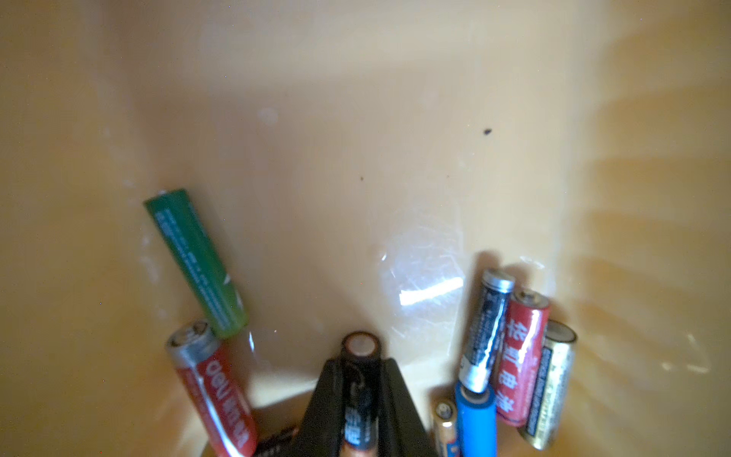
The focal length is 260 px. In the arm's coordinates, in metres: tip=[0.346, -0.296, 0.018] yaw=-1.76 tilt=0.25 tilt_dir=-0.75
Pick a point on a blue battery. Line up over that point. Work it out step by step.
Blue battery: pixel (475, 419)
Going straight down, the gripper lands at: (362, 369)
Offset right in the image ≈ 0.041 m
Offset up in the image ≈ -0.016 m
Image right, in the arm's axes = (cos(yaw), sin(yaw)) = (cos(-1.76), sin(-1.76)) = (-0.188, -0.982)
Image up, in the arm's axes = (-sin(yaw), cos(yaw)) = (0.982, -0.188)
Move = offset right · image right + offset up · image up = 0.041 · (-0.188, -0.982) + (-0.016) · (0.982, -0.188) = (-0.023, -0.037) m
New position = tip + move = (0.346, -0.296) + (-0.023, -0.037) = (0.323, -0.333) m
Length of the move = √((-0.023)² + (-0.037)²) = 0.044 m
Lined up before moving (within 0.02 m)? 0.044 ≥ 0.02, so no
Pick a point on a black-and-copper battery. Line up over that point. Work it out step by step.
Black-and-copper battery: pixel (360, 352)
Going straight down, the gripper lands at: (362, 369)
Offset right in the image ≈ -0.002 m
Offset up in the image ≈ 0.015 m
Image right, in the arm's axes = (cos(yaw), sin(yaw)) = (cos(-1.76), sin(-1.76)) = (-0.188, -0.982)
Image up, in the arm's axes = (-sin(yaw), cos(yaw)) = (0.982, -0.188)
Move = offset right · image right + offset up · image up = -0.002 · (-0.188, -0.982) + 0.015 · (0.982, -0.188) = (0.015, -0.001) m
New position = tip + move = (0.346, -0.296) + (0.015, -0.001) = (0.361, -0.297) m
Length of the move = √(0.015² + (-0.001)²) = 0.015 m
Lined up before moving (within 0.02 m)? 0.015 < 0.02, so yes
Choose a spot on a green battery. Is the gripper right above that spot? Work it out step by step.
Green battery: pixel (195, 264)
Going straight down, the gripper lands at: (362, 369)
Offset right in the image ≈ -0.049 m
Offset up in the image ≈ 0.045 m
Image right, in the arm's axes = (cos(yaw), sin(yaw)) = (cos(-1.76), sin(-1.76)) = (-0.188, -0.982)
Image up, in the arm's axes = (-sin(yaw), cos(yaw)) = (0.982, -0.188)
Move = offset right · image right + offset up · image up = -0.049 · (-0.188, -0.982) + 0.045 · (0.982, -0.188) = (0.053, 0.040) m
New position = tip + move = (0.346, -0.296) + (0.053, 0.040) = (0.399, -0.256) m
Length of the move = √(0.053² + 0.040²) = 0.066 m
Lined up (within 0.02 m)? 0.066 ≥ 0.02, so no
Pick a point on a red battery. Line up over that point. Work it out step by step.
Red battery: pixel (210, 391)
Going straight down, the gripper lands at: (362, 369)
Offset right in the image ≈ -0.050 m
Offset up in the image ≈ 0.005 m (measured in the arm's xy plane; from this camera angle, the point appears below the landing spot)
Image right, in the arm's axes = (cos(yaw), sin(yaw)) = (cos(-1.76), sin(-1.76)) = (-0.188, -0.982)
Image up, in the arm's axes = (-sin(yaw), cos(yaw)) = (0.982, -0.188)
Move = offset right · image right + offset up · image up = -0.050 · (-0.188, -0.982) + 0.005 · (0.982, -0.188) = (0.014, 0.048) m
New position = tip + move = (0.346, -0.296) + (0.014, 0.048) = (0.360, -0.248) m
Length of the move = √(0.014² + 0.048²) = 0.050 m
Lined up before moving (within 0.02 m)? 0.050 ≥ 0.02, so no
